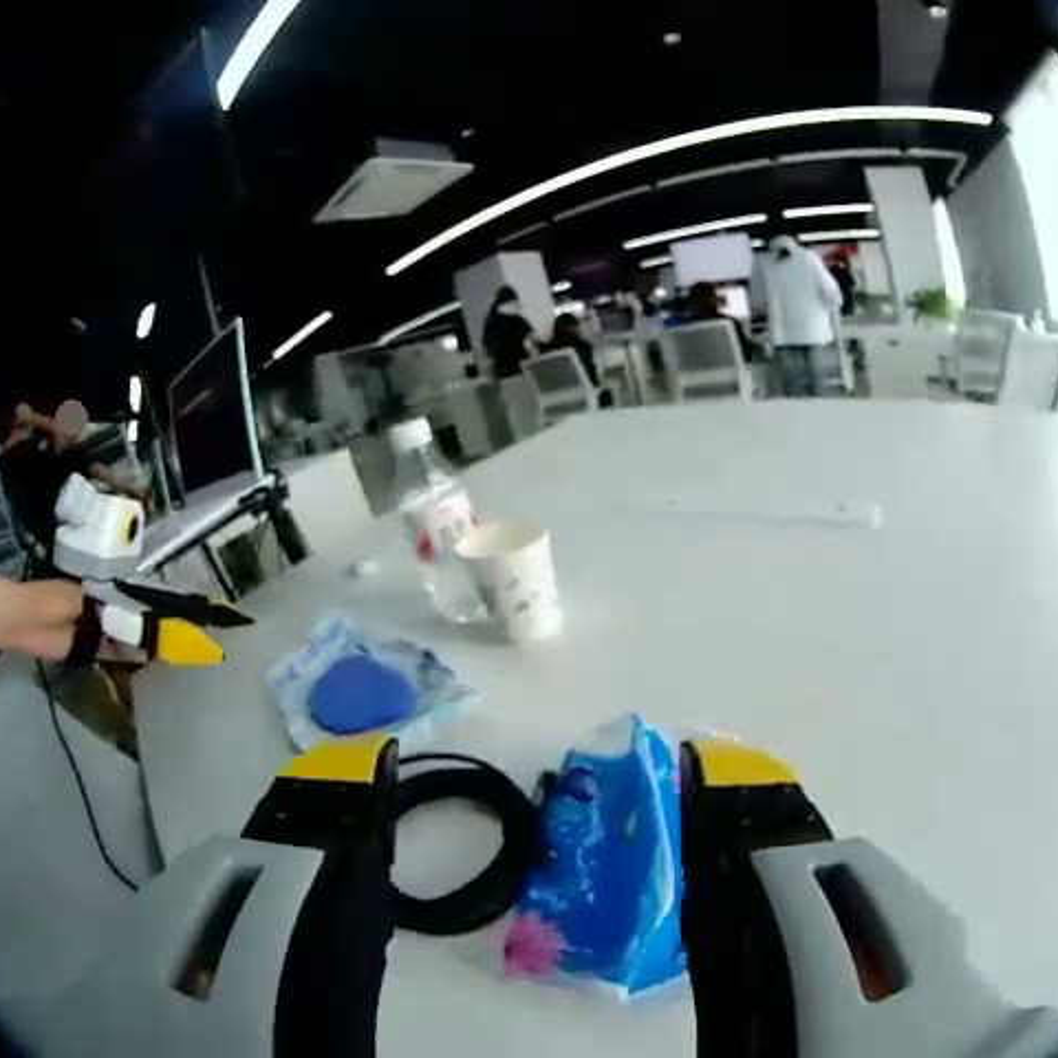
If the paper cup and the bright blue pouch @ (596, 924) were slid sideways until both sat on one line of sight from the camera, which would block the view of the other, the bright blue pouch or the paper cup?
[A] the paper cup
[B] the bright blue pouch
B
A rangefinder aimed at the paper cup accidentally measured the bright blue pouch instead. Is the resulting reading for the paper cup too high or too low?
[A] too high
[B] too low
B
